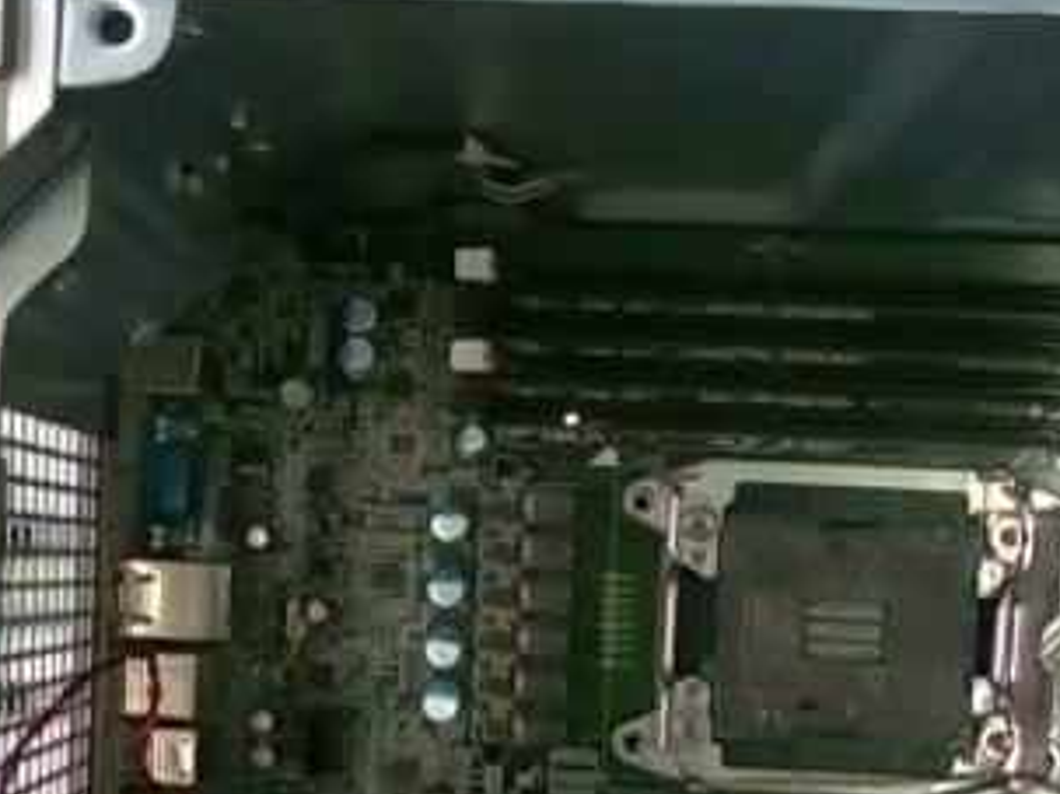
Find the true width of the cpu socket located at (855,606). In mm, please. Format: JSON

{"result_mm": 84}

